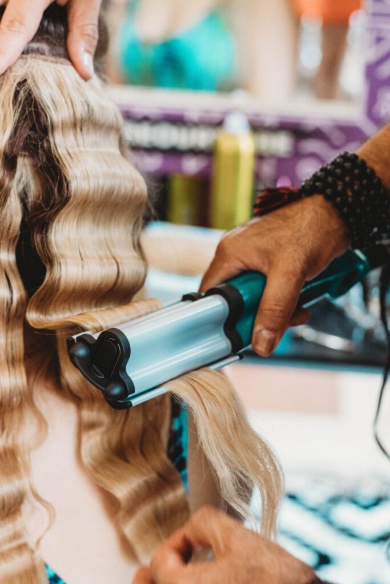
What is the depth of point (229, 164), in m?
2.021
